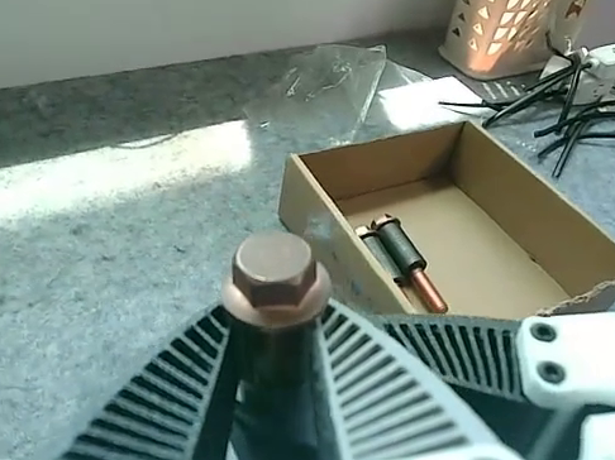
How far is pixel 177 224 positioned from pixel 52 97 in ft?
0.574

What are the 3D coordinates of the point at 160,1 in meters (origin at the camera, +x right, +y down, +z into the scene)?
(-0.123, -0.191, 0.471)

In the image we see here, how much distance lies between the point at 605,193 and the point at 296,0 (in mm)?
324

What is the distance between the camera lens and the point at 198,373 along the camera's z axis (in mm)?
98

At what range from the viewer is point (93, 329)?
29.8 cm

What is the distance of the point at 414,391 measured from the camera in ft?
0.293

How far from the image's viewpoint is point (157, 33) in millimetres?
489

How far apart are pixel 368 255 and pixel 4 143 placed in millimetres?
275

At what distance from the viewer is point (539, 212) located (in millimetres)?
378

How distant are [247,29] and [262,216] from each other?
237 mm

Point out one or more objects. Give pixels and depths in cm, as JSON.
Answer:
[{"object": "bolt", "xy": [273, 273], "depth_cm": 10.6}]

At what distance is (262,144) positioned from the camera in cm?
44.4

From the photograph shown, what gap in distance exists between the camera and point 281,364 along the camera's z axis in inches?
4.56

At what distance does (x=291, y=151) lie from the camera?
1.457ft

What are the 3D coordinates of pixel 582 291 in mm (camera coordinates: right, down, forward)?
(171, 38, 362)

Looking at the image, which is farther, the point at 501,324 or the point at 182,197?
the point at 182,197

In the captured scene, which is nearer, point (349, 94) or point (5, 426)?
point (5, 426)

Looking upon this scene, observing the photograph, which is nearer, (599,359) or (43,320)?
(599,359)
